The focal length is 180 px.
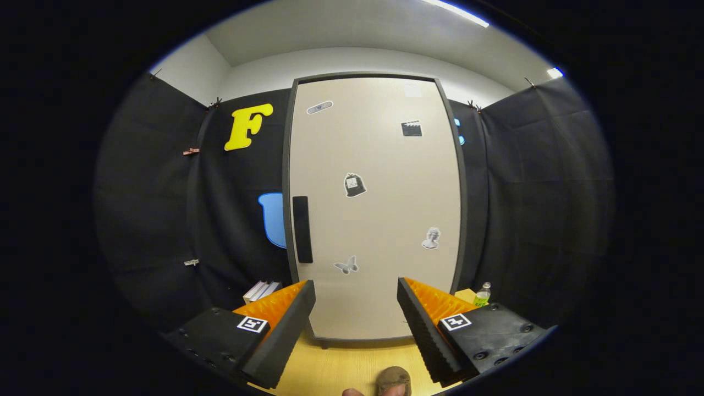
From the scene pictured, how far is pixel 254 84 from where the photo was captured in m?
0.866

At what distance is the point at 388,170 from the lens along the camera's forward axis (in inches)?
14.14

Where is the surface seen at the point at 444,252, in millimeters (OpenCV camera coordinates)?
(201, 124, 363)

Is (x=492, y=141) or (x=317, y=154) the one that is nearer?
(x=317, y=154)

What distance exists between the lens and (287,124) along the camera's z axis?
0.363m

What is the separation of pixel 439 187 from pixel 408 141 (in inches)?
5.30

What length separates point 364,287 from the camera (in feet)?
1.196

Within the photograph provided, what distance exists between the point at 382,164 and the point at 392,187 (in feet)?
0.188

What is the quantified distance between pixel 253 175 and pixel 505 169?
4.826 feet

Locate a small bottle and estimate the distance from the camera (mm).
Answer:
(483, 294), 499 mm

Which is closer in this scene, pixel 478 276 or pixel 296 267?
pixel 296 267

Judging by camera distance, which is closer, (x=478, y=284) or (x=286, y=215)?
(x=286, y=215)

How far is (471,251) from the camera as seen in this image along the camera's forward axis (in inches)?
37.05

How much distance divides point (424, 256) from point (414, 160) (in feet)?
0.782

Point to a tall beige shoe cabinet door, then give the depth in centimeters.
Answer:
(379, 219), 36.0 centimeters

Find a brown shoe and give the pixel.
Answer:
(394,380)

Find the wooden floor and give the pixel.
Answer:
(341, 369)

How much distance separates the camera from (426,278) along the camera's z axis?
1.197 ft

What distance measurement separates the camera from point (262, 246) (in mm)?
780

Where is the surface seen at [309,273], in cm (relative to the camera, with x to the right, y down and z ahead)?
(-10.1, 17.3, 36.3)

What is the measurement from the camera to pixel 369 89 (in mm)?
360
